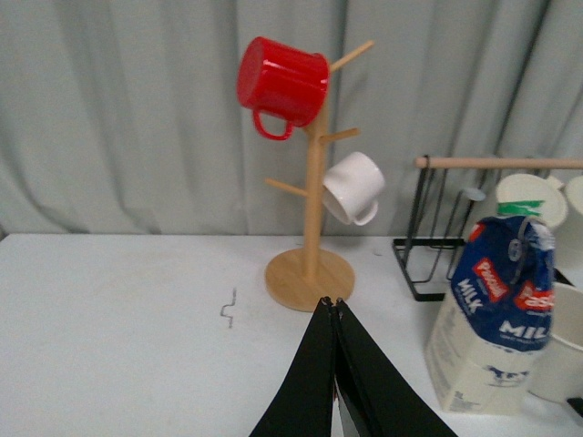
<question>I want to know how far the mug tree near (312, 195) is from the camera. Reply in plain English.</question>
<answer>Around 43 centimeters.</answer>
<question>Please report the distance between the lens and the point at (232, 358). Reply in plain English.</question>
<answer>The depth is 41 centimeters.</answer>
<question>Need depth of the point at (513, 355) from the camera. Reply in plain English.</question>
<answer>Its depth is about 29 centimeters.</answer>
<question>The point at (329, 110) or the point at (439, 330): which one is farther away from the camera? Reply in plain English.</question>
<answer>The point at (329, 110) is farther.</answer>
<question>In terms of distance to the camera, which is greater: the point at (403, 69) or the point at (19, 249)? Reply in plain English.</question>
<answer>The point at (19, 249) lies farther out.</answer>
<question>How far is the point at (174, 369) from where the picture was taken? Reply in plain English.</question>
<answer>It's roughly 39 centimeters from the lens.</answer>
